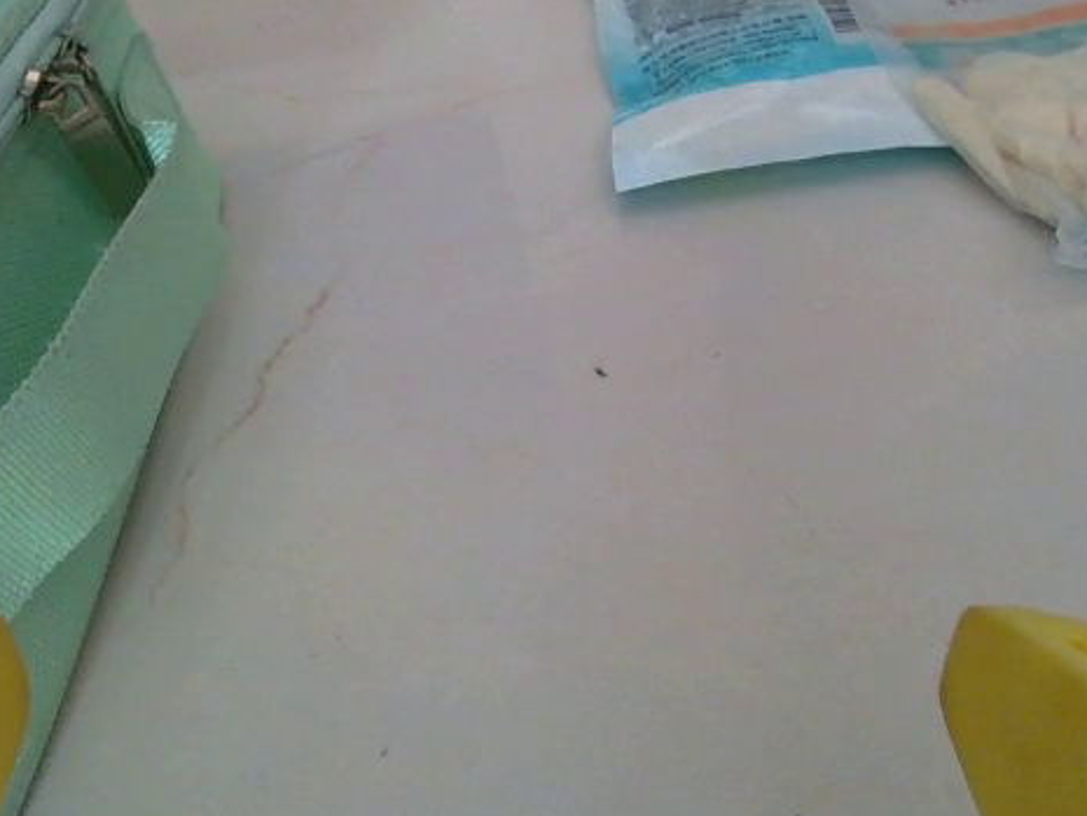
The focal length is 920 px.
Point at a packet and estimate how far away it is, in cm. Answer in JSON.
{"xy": [735, 43], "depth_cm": 25.8}
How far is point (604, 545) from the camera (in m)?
0.178
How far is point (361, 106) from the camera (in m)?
0.309
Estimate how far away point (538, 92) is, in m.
0.292
